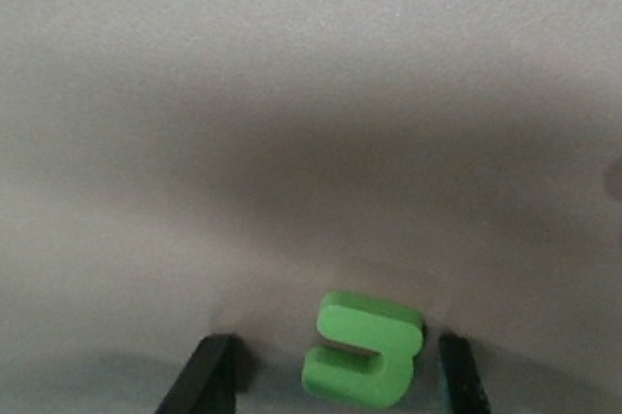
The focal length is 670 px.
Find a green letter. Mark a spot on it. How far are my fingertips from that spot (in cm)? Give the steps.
Where the fingertips would meet: pixel (333, 372), depth: about 16.4 cm
Green letter: pixel (366, 345), depth: about 14.8 cm
Ahead = object depth - fingertip depth = 14.8 - 16.4 = -1.6 cm
Right of the fingertips: about 0.8 cm
Down from the fingertips: about -1.2 cm
Total distance = sqrt(ahead^2 + right^2 + down^2) = sqrt((-1.6)^2 + 0.8^2 + (-1.2)^2) = 2.2 cm
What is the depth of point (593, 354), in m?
0.15
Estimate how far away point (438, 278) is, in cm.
15.1
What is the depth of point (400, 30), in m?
0.14
